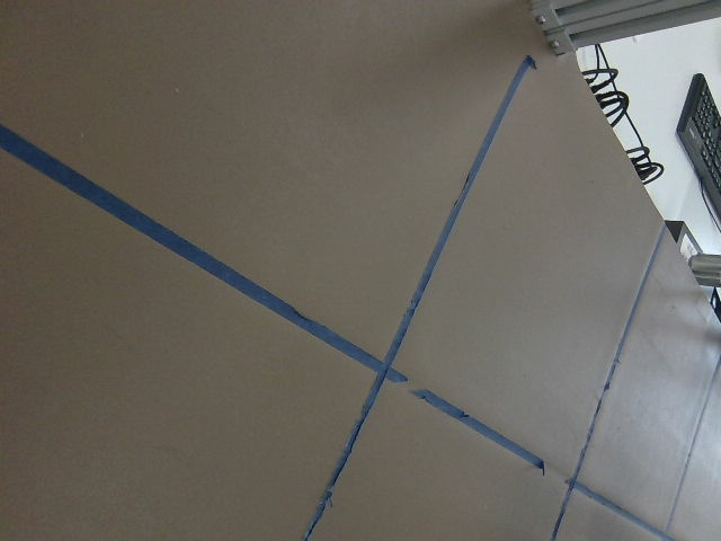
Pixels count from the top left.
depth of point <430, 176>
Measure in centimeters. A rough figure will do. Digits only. 46
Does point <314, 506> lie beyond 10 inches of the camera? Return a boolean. True
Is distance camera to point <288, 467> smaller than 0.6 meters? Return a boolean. True
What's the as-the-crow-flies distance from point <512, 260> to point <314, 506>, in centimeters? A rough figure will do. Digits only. 31
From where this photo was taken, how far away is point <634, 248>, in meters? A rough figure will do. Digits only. 0.72
